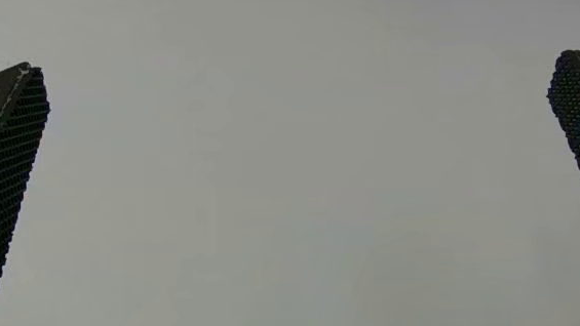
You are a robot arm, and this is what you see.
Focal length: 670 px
Q: How far does point <246, 310> lie from the point of view of this shot? Use centimetres. Roughly is fine.
A: 25 cm
Q: Which lies at a shorter distance from the camera: point <287, 231> or point <377, 22>?
A: point <287, 231>
Q: What is the direct line distance between point <287, 231> and point <109, 84>? Use centimetres. Roughly is fine.
A: 14 cm
